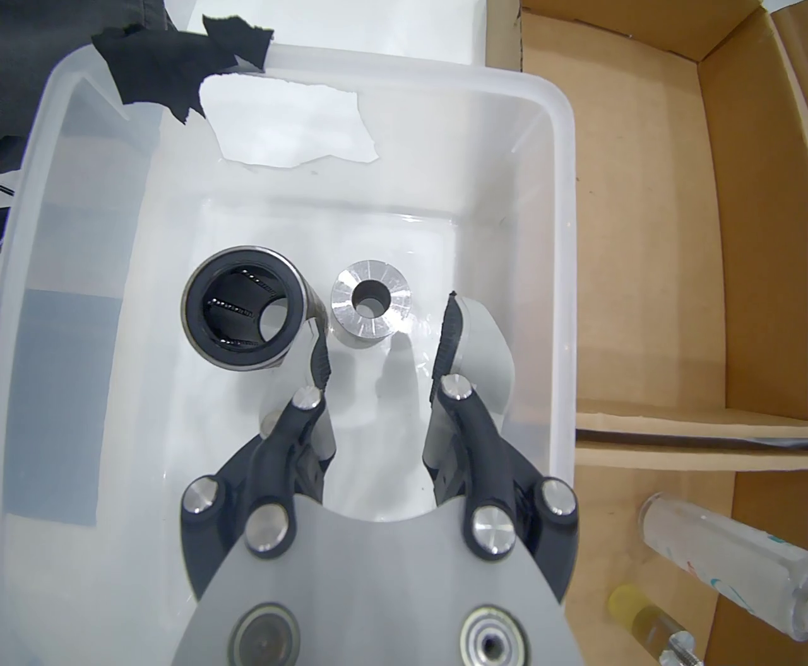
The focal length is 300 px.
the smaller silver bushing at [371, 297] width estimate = 38 mm
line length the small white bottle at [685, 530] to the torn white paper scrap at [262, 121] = 315 mm
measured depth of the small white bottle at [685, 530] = 159 mm
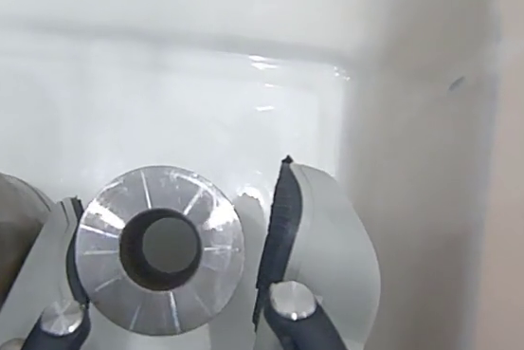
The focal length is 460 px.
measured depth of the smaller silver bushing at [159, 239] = 100 mm
